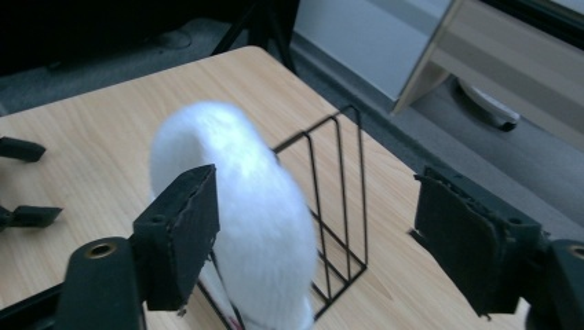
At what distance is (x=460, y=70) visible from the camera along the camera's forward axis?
3.882ft

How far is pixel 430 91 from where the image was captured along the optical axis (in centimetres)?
165.1

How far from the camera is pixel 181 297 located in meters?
0.069

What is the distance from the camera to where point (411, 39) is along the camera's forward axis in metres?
1.231

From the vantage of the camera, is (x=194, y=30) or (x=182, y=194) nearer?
(x=182, y=194)

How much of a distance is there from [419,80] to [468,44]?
263mm

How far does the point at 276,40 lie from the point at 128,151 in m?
1.102

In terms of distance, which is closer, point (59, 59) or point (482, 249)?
point (482, 249)

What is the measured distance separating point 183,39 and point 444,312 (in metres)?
1.669

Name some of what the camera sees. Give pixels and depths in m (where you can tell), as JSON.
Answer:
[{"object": "cap", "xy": [237, 206], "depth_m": 0.149}, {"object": "rack", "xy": [338, 200]}]

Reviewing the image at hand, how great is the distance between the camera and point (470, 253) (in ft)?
0.242

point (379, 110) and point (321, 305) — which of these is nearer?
point (321, 305)

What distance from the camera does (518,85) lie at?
3.512ft

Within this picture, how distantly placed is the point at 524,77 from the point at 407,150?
1.587 feet

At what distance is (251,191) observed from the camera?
0.150 m

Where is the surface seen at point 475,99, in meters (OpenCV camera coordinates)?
(0.955, -0.338, 1.542)

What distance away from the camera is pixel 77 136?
0.391 m

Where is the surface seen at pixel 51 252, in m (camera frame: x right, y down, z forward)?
(-0.242, 0.089, 0.300)
